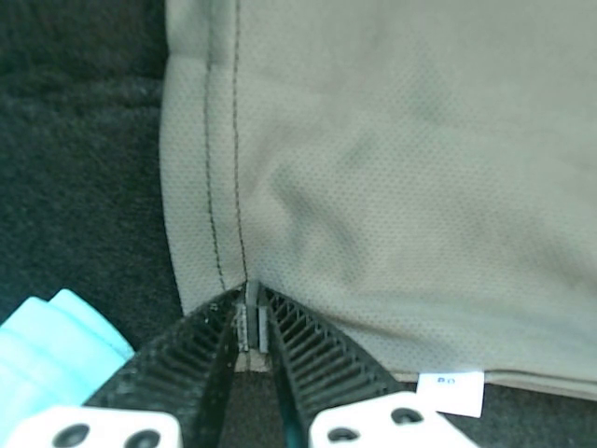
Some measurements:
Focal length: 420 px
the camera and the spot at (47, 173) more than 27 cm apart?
Nope.
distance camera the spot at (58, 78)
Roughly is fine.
13 cm.
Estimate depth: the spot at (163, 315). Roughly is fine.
14 cm.
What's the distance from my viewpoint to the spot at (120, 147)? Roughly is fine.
13 cm.
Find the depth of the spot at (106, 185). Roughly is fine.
13 cm.
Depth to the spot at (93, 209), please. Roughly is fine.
14 cm.
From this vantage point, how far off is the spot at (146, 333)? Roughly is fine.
14 cm.
